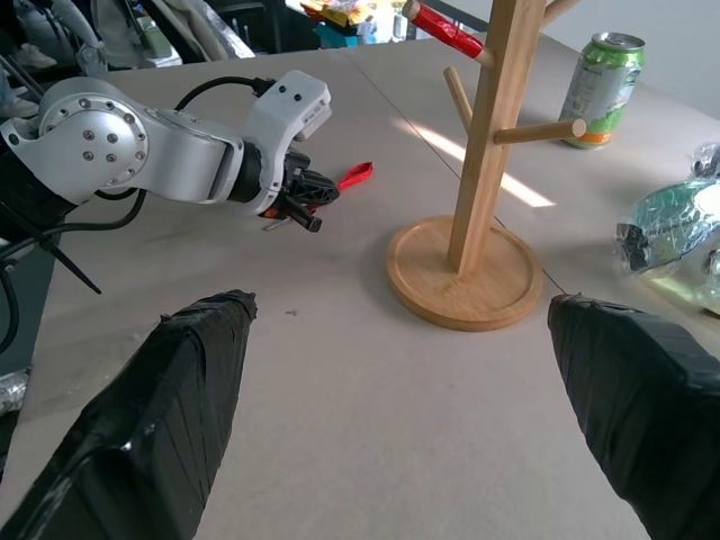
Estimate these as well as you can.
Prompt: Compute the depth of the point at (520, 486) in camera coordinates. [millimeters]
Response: 248 mm

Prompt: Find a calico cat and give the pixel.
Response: I can't find the calico cat in this picture.

